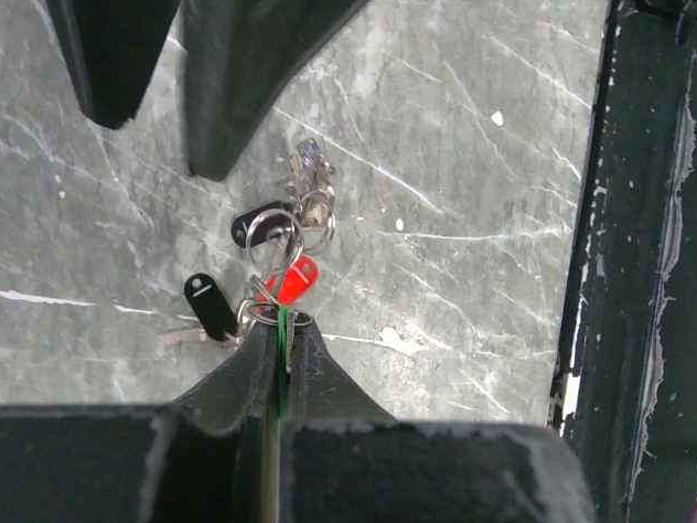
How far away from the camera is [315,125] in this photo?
1.080ft

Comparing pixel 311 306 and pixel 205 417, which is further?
pixel 311 306

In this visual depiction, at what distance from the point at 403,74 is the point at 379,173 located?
0.238ft

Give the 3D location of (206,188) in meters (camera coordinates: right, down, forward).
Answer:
(-0.096, -0.049, 0.315)

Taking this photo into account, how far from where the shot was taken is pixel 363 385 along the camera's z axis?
13.28 inches

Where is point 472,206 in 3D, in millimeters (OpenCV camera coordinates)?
(89, -39, 352)

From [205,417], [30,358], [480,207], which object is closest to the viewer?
[205,417]

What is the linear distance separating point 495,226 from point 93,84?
0.987 ft

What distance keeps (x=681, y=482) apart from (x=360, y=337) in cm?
27.7

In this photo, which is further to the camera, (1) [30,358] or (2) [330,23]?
(1) [30,358]

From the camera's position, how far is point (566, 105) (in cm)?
36.6

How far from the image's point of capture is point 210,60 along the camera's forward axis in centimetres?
8.6

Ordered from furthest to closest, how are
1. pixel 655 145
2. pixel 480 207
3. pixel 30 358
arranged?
pixel 655 145 > pixel 480 207 > pixel 30 358

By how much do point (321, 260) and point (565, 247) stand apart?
0.603 ft

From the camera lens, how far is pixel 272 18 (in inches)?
3.59

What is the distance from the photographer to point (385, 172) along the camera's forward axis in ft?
1.112

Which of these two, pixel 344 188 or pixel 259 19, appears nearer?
pixel 259 19

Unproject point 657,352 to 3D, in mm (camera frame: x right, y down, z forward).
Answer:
(234, 69, 376)

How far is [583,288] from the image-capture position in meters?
0.370

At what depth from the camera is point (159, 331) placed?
0.310 meters

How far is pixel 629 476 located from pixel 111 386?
386 millimetres

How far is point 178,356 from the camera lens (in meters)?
0.312

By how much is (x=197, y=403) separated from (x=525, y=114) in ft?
1.140
